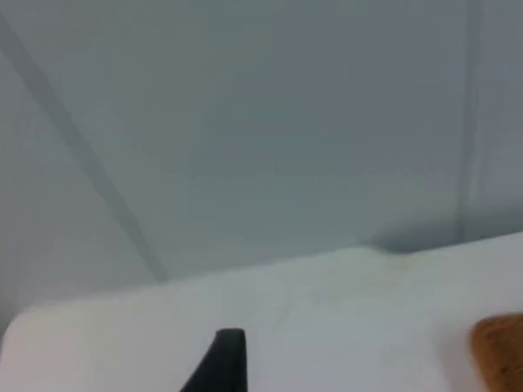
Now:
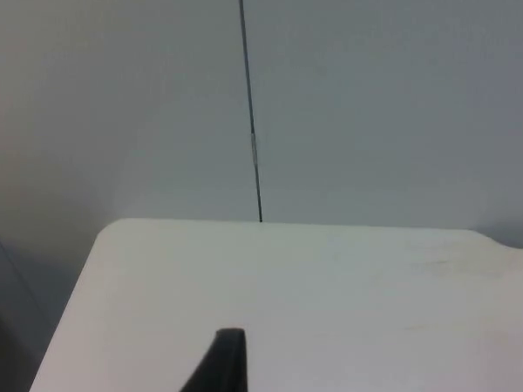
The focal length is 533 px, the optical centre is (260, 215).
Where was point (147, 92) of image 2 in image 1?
out of view
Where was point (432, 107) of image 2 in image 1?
[271, 154]
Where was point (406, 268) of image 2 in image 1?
[297, 301]
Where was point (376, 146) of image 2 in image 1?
[233, 198]
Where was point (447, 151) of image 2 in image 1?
[300, 186]
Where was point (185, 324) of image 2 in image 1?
out of view
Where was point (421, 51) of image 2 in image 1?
[240, 112]
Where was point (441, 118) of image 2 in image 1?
[283, 161]
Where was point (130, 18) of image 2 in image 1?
out of view
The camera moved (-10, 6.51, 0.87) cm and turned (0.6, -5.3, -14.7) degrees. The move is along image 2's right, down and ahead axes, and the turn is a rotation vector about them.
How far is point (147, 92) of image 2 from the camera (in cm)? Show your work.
In image 1: out of view, so can't triangulate
Depth by eye ≈ 58.0 cm
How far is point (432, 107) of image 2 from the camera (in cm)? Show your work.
In image 1: (271, 154)
Lens distortion: small
With the camera's turn undone = (271, 154) rotated by (-0.6, 5.3, 14.7) degrees = (335, 170)
Shift in x = 335 - 432 = -97 px
Pixels from centre = 335 - 260 = 75 px
Depth = (focal length · move right - pixels from centre · move ahead) / shift = (533 · (-10) - 75 · 0.87) / (-97) = (-5330 - 65.25) / (-97) = -5395.25 / (-97) = 55.6 cm
